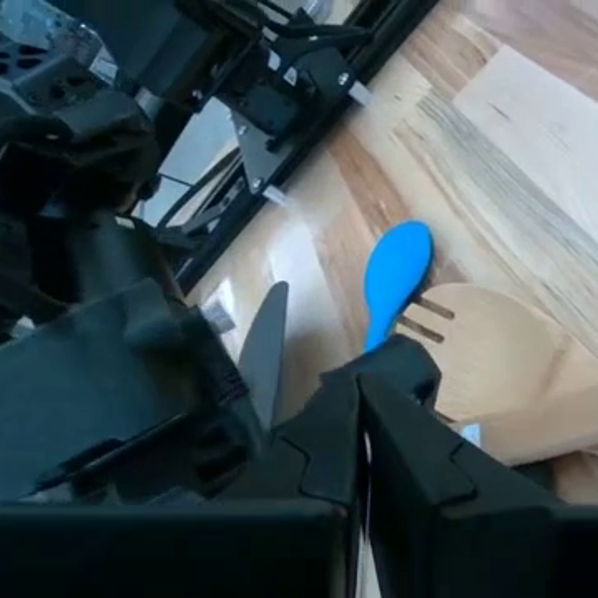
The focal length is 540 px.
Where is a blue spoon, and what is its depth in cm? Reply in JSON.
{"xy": [401, 256], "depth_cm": 30.0}
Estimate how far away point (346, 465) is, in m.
0.067
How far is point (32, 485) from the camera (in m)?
0.130
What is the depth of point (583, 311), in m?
0.215
